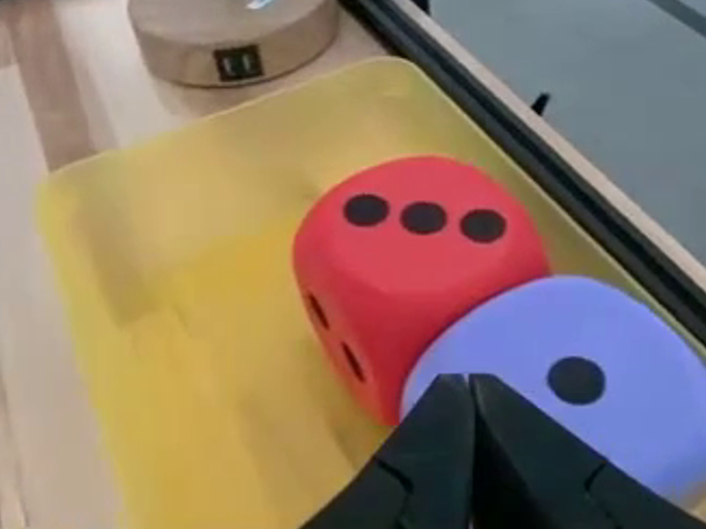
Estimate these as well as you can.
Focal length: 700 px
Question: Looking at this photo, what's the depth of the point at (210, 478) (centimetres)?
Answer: 28.7 centimetres

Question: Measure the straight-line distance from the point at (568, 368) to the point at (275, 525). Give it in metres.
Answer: 0.132 metres

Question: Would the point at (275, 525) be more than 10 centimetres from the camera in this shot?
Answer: yes

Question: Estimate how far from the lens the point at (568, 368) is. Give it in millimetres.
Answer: 210 millimetres

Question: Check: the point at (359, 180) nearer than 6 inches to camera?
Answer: no

